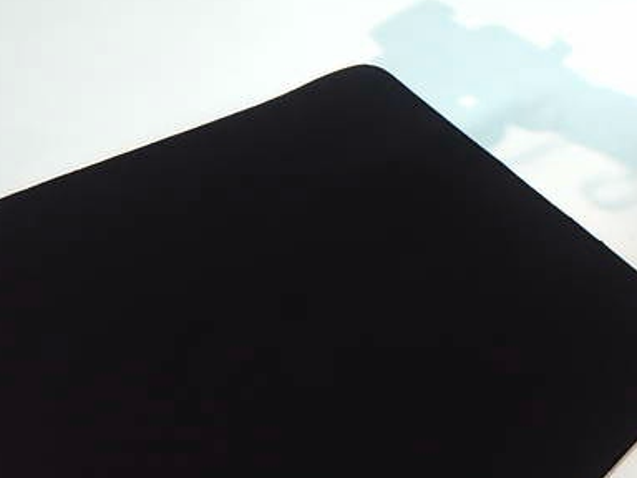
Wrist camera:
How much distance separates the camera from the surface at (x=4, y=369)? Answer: Approximately 12.8 in.
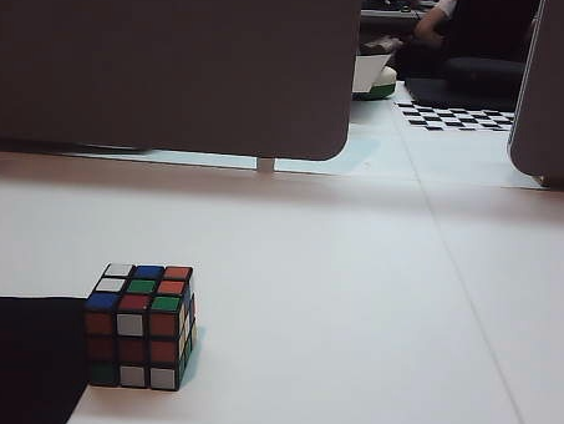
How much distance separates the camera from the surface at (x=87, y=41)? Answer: Approximately 26.6 in.
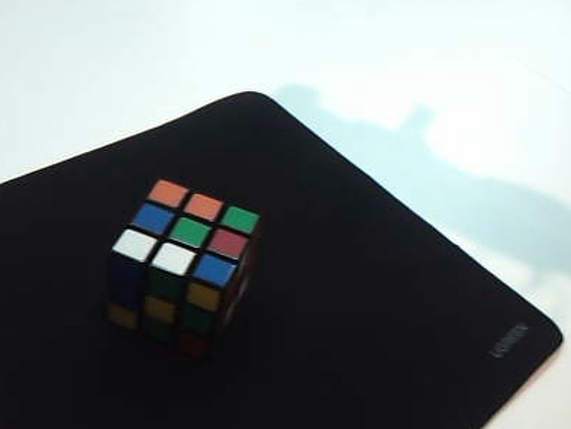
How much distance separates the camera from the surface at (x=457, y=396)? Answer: Approximately 13.9 in.
